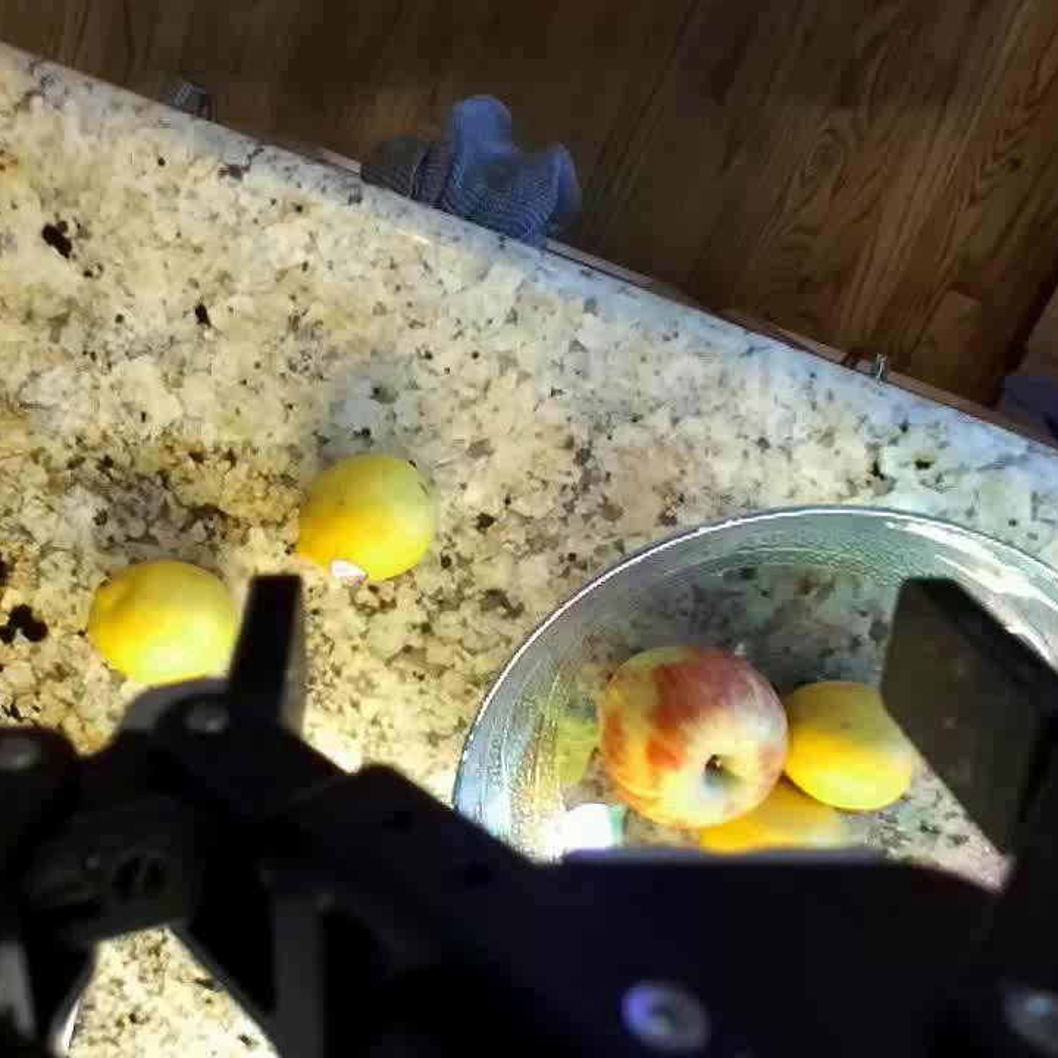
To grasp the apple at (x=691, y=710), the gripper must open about 8.0 cm.
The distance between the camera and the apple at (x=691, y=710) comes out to 46.3 cm.
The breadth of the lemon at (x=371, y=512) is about 6.1 cm.
